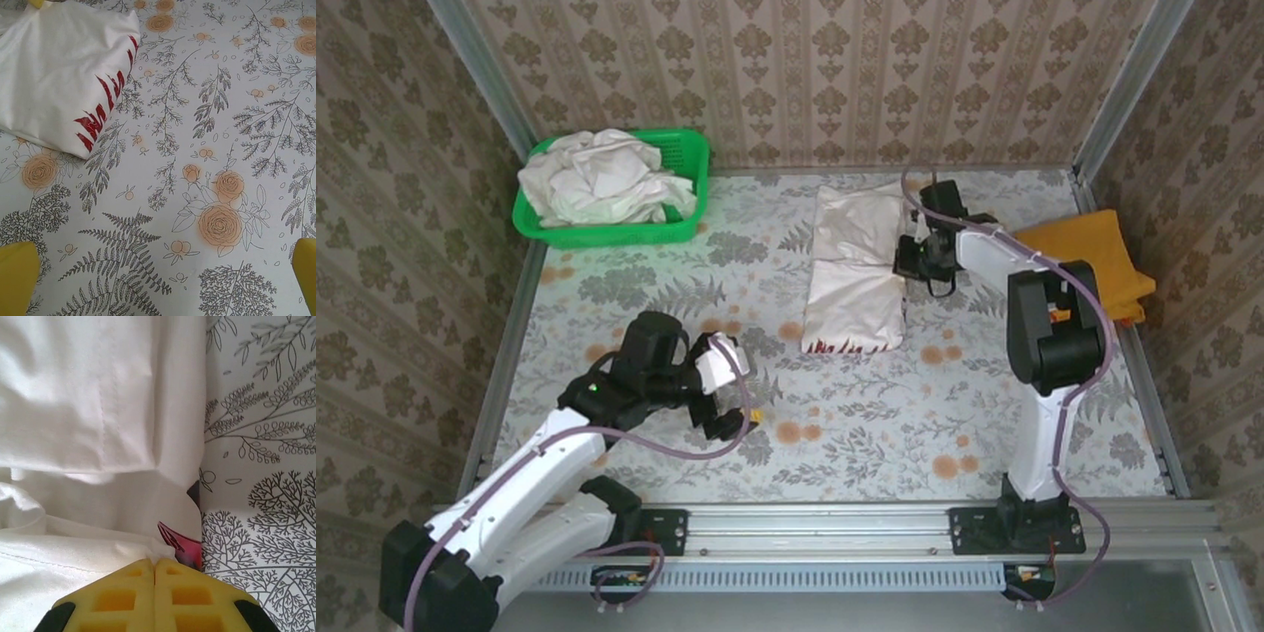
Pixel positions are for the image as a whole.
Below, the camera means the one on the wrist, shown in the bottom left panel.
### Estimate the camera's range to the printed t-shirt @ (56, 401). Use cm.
Roughly 11.9 cm.

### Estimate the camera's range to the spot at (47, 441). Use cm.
Roughly 12.0 cm.

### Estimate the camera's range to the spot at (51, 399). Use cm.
Roughly 11.9 cm.

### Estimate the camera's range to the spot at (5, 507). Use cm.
Roughly 13.6 cm.

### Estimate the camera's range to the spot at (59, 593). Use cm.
Roughly 13.0 cm.

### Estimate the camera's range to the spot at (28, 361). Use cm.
Roughly 11.8 cm.

